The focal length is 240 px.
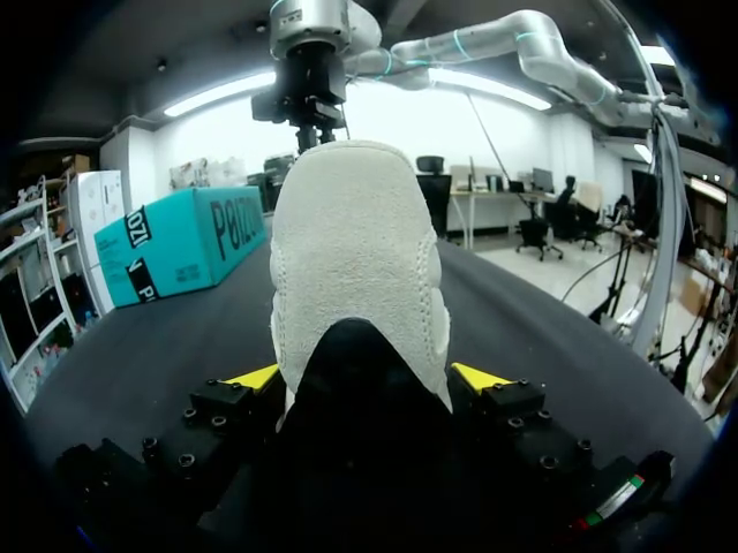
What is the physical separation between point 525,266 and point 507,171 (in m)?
1.991

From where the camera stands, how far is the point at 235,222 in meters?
0.431

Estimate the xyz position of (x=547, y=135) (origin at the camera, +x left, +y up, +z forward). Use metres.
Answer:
(-3.411, 2.835, 3.082)

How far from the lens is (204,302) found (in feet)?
0.896

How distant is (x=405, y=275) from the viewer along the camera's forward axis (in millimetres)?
79

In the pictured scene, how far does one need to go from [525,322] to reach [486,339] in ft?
0.157

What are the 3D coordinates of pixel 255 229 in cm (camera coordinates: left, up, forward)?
(28.9, 13.5, 56.1)

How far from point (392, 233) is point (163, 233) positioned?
1.243 feet

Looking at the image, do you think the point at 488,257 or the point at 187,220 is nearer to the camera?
the point at 187,220

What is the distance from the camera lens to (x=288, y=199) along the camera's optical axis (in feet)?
0.267

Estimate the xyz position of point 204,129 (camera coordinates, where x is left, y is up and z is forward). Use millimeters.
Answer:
(2302, 2143, 2307)

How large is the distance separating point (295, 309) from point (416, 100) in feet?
12.200

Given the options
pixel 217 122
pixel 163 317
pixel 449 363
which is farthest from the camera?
pixel 217 122

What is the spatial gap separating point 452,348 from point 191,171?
149.21 inches

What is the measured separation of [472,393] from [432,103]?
12.538 feet

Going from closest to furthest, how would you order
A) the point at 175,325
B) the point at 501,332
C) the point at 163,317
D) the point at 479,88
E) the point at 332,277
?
the point at 332,277
the point at 501,332
the point at 175,325
the point at 163,317
the point at 479,88

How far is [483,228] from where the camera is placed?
3515 mm

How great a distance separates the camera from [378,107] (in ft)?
8.708

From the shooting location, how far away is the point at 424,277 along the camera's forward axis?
0.081 meters

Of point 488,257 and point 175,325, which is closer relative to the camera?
point 175,325

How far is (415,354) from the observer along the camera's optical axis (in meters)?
0.079

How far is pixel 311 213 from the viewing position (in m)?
0.080

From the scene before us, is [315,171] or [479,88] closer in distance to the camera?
[315,171]
